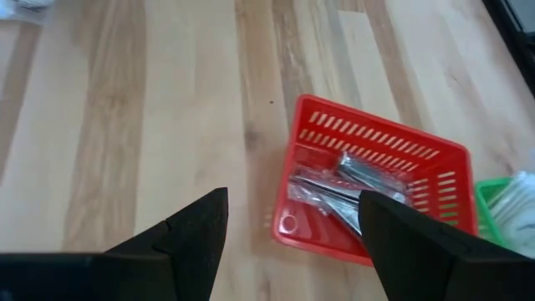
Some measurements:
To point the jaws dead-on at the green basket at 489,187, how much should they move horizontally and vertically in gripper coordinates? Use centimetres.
It's 16.8 centimetres right and 4.7 centimetres down.
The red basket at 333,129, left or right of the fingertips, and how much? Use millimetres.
44 millimetres right.
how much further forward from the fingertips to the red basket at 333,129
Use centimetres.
The red basket at 333,129 is 12.7 centimetres ahead.
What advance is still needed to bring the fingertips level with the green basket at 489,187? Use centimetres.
It's 9.7 centimetres.
